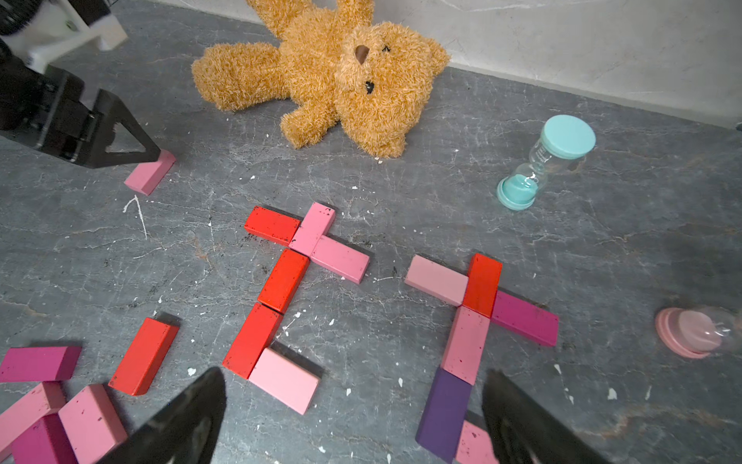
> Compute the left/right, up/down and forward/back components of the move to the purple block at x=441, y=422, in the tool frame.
right by 7.2 cm, down by 14.8 cm, forward by 6.9 cm
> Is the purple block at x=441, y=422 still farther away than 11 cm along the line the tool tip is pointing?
no
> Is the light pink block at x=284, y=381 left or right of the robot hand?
left
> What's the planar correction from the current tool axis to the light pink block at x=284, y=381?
left by 6.8 cm, down by 13.2 cm
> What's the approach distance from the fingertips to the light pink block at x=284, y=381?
9.4 cm
